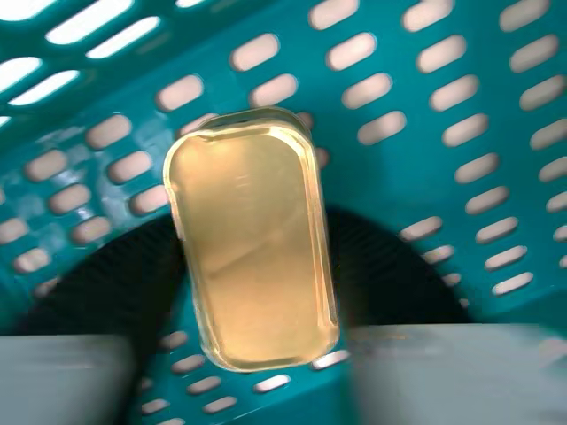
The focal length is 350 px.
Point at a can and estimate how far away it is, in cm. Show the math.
Pixel: (241, 176)
Edge pixels: (185, 254), (325, 227)
Apparent span = sqrt((325 - 185)^2 + (254 - 227)^2) = 143 px
Real span: about 4.7 cm
Distance from the camera = focal length * real span / apparent span = 350 * 4.7 / 143 = 11.5 cm
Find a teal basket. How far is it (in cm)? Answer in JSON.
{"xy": [431, 99], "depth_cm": 15.3}
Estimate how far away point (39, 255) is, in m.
0.17
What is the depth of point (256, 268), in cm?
11.5
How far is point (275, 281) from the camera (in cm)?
11.6
